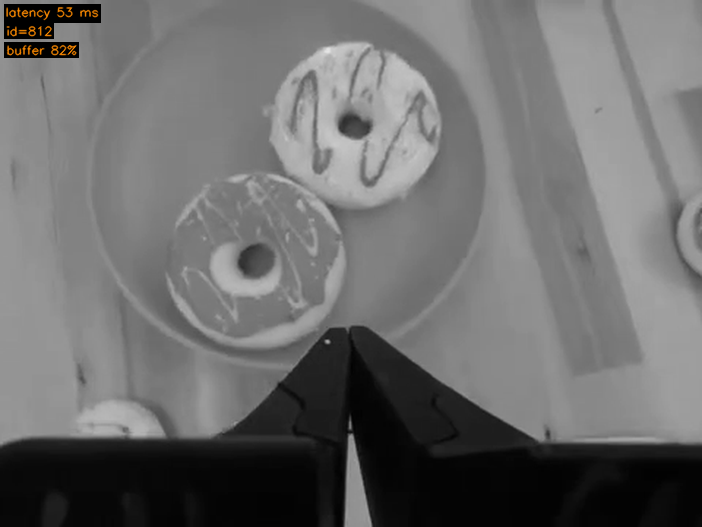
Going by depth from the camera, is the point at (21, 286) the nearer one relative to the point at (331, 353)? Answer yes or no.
no
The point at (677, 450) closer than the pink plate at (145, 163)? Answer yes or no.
yes
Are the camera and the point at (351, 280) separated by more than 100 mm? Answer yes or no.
yes
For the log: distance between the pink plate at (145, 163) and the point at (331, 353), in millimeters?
189
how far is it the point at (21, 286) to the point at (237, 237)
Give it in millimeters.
126
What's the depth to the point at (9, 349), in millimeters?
223
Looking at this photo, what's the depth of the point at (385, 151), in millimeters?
217
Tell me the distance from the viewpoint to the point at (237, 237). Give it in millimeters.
205
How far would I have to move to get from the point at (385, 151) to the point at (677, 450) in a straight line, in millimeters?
191
